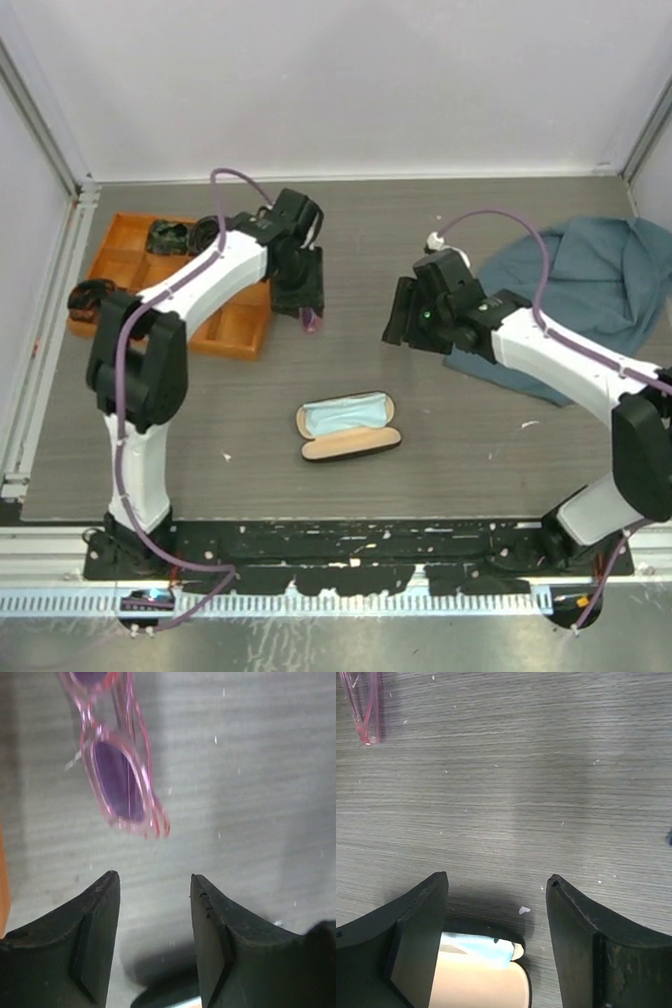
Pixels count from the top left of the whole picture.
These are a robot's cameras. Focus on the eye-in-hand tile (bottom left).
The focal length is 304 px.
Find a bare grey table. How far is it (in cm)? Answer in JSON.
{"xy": [281, 812], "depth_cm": 22.7}
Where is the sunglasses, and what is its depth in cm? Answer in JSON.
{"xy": [120, 784], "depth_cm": 18.7}
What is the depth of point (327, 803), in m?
0.23
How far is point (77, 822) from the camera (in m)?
0.20
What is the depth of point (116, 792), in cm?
18.9
